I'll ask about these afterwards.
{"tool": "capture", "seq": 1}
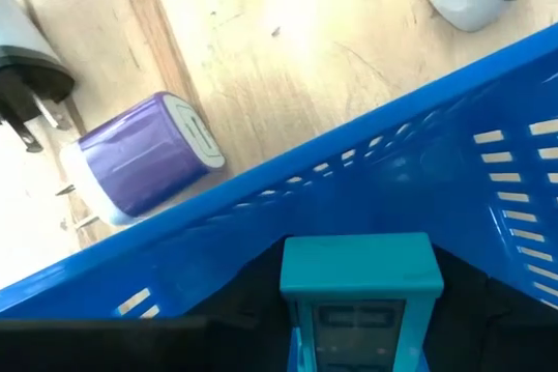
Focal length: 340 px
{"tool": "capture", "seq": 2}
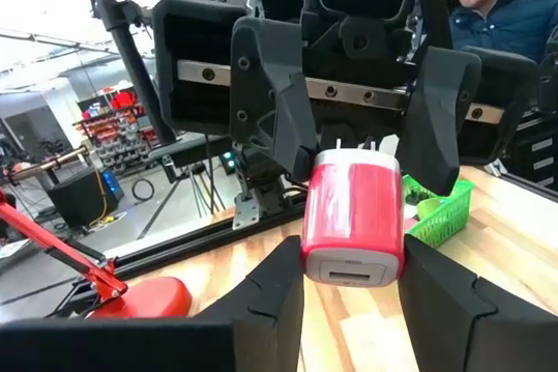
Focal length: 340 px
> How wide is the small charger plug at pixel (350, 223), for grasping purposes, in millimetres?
28 mm.
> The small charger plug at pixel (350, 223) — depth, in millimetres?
89 mm.
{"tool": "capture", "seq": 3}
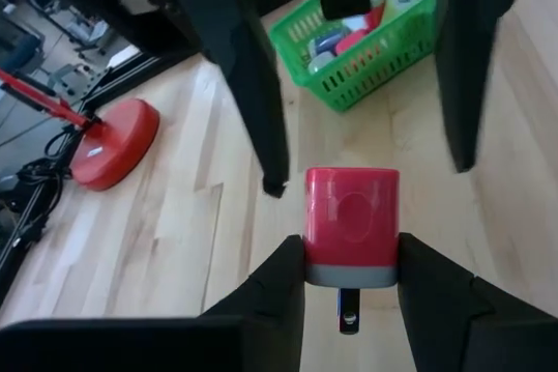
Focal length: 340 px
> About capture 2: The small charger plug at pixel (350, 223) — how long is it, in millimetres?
40 mm.
